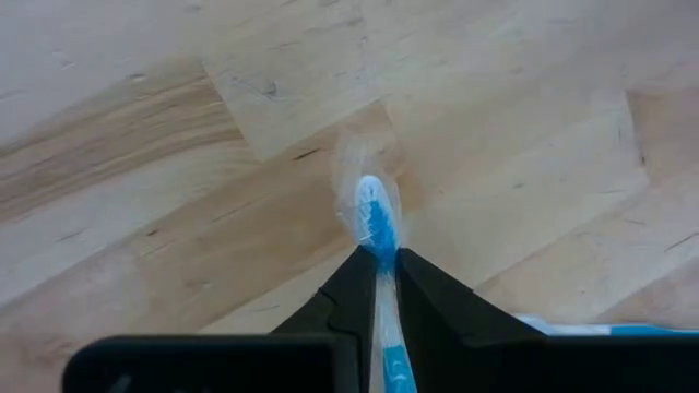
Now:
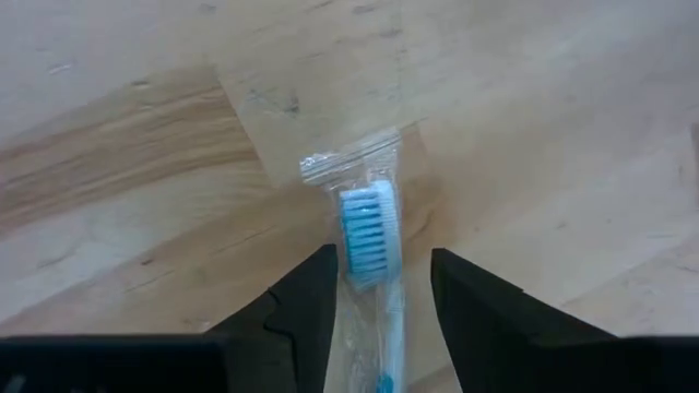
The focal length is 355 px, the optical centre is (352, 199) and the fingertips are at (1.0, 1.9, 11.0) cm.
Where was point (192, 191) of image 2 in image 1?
[188, 168]
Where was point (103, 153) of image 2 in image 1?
[109, 138]
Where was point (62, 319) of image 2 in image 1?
[82, 286]
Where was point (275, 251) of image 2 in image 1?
[265, 218]
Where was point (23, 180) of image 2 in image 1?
[42, 165]
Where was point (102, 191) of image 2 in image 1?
[110, 171]
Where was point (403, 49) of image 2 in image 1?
[364, 36]
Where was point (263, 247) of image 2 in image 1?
[254, 215]
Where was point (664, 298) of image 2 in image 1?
[614, 249]
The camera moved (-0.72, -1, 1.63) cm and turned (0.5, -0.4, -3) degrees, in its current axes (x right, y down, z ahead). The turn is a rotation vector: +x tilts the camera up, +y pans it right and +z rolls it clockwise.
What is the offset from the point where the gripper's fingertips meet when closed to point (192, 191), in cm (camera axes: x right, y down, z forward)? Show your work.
In image 1: (188, 168)
Lens distortion: small
Corrected for the turn = (188, 168) rotated by (-0.5, 0.4, 3) degrees = (193, 163)
Parallax in y = 163 - 191 = -28 px
Pixels from centre = 163 - 199 = -36 px
Depth = (focal length × move down - pixels from centre × move ahead) / parallax = (355 × (-1) - (-36) × 1.63) / (-28) = (-355 - (-58.68)) / (-28) = -296.32 / (-28) = 10.6 cm
Right of the camera = (x - centre x) × depth / focal length = (192 - 352) × 10.6 / 355 = -4.8 cm
Down from the camera = (y - centre y) × depth / focal length = (191 - 199) × 10.6 / 355 = -0.2 cm
Offset = (right, down, depth) - fingertips = (-4.8, -0.2, 10.6) - (1.0, 1.9, 11.0) = (-5.8, -2.1, -0.4) cm
If I closed now, would that point be between the fingertips? no
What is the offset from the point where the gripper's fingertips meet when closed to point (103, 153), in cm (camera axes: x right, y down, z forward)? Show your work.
In image 1: (109, 138)
Lens distortion: small
Corrected for the turn = (109, 138) rotated by (-0.5, 0.4, 3) degrees = (116, 129)
Parallax in y = 129 - 153 = -24 px
Pixels from centre = 129 - 199 = -70 px
Depth = (focal length × move down - pixels from centre × move ahead) / parallax = (355 × (-1) - (-70) × 1.63) / (-24) = (-355 - (-114.1)) / (-24) = -240.9 / (-24) = 10.0 cm
Right of the camera = (x - centre x) × depth / focal length = (103 - 352) × 10.0 / 355 = -7.0 cm
Down from the camera = (y - centre y) × depth / focal length = (153 - 199) × 10.0 / 355 = -1.3 cm
Offset = (right, down, depth) - fingertips = (-7.0, -1.3, 10.0) - (1.0, 1.9, 11.0) = (-8.0, -3.2, -1.0) cm
If I closed now, would that point be between the fingertips? no
